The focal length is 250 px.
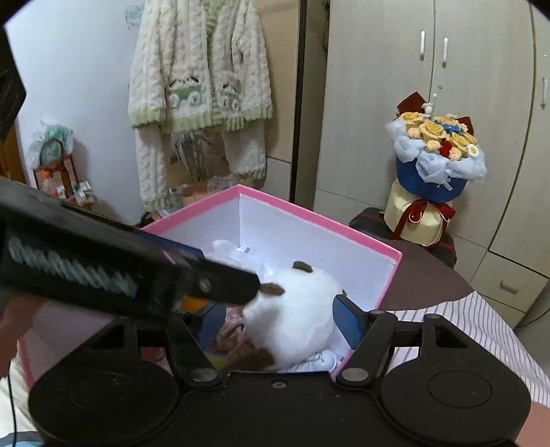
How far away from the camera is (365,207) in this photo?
893 mm

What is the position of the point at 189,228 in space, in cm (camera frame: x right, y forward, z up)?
(-9.5, 26.6, 1.6)

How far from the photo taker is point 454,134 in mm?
446

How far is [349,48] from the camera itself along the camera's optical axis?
63.4 centimetres

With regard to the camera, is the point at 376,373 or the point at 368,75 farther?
the point at 368,75

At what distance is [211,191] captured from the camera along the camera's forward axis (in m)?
1.01

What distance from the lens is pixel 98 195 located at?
1.16m

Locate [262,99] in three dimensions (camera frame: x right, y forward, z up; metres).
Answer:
(-0.061, 0.878, 0.550)

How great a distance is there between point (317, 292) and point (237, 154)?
3.389 ft

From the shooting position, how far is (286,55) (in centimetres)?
84.4

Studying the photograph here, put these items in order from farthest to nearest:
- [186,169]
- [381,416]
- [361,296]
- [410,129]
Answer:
1. [186,169]
2. [410,129]
3. [361,296]
4. [381,416]

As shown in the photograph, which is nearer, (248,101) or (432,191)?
(432,191)

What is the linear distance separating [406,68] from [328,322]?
79.8 cm

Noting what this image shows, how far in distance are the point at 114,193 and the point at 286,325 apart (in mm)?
1467

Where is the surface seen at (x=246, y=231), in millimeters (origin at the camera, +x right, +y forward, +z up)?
(-41, 335, 15)

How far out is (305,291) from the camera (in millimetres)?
180

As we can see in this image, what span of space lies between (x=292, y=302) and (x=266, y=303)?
18mm

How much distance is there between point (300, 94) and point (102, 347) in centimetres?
70.5

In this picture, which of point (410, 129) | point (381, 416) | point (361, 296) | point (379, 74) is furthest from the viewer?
point (379, 74)

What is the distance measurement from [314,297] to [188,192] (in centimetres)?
107.3

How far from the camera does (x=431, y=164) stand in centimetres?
45.6

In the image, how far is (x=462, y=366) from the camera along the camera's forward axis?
5.0 centimetres

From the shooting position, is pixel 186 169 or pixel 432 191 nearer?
pixel 432 191
